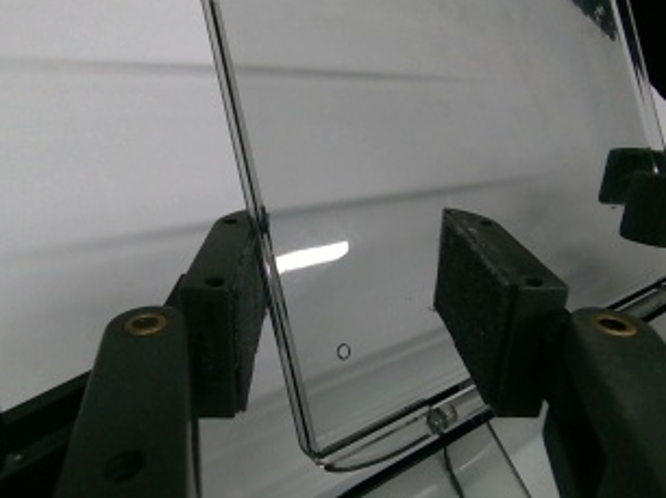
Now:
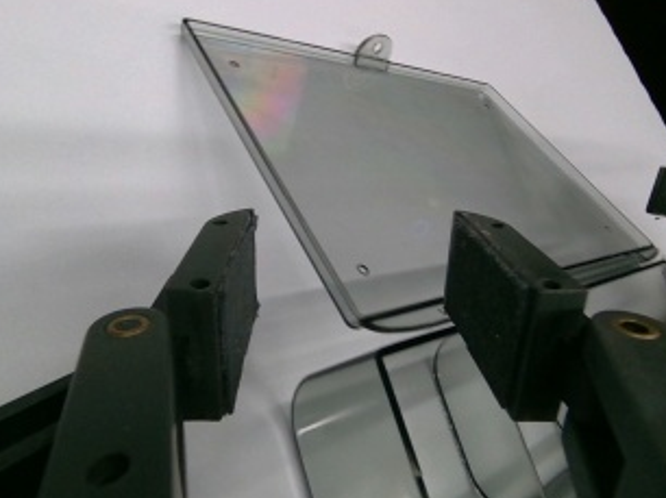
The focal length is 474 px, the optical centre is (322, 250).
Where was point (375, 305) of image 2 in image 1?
[331, 435]
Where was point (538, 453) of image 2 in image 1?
out of view
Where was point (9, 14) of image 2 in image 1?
out of view
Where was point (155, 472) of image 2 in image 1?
on the gripper
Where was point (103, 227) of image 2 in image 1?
[40, 376]
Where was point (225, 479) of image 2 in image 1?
out of view
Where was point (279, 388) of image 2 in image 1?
out of view
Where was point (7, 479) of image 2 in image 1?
on the gripper
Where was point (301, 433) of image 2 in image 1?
out of view
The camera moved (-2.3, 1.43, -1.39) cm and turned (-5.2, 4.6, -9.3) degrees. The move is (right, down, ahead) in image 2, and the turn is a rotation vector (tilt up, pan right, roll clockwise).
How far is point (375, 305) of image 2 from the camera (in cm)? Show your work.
Same point in image 1: (331, 435)
Lens distortion: small
Corrected for the turn = (331, 435) rotated by (5.2, -4.6, 9.3) degrees = (268, 384)
Shift in x = 268 - 375 = -107 px
Pixels from centre = 268 - 322 = -54 px
Depth = (focal length * move right - pixels from centre * move ahead) / shift = (474 * (-2.3) - (-54) * (-1.39)) / (-107) = (-1090.2 - 75.06) / (-107) = -1165.26 / (-107) = 10.9 cm
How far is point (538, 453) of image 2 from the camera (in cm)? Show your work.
Same point in image 1: out of view, so can't triangulate
Depth by eye ≈ 18.0 cm
